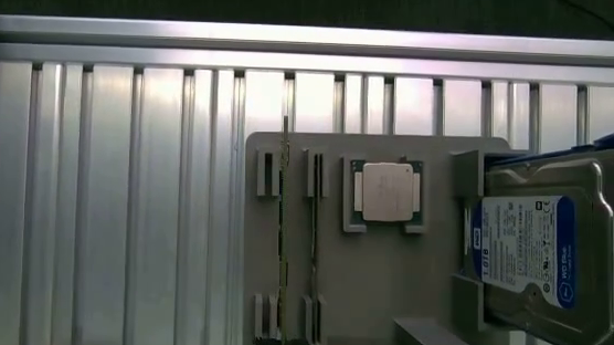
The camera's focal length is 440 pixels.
Taking x as the pixel column, increasing rightward, which object would argmax over x return: the hard drive or the square silver processor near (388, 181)?
the hard drive
Scanning this photo from top to bottom, which do you reach first, the square silver processor or the hard drive?
the square silver processor
If the square silver processor rolls and bumps the hard drive, does the hard drive get pushed right or left as the camera sees it?
right
If a printer prints this photo starting from its top edge, which of the hard drive or the square silver processor gets printed first?
the square silver processor
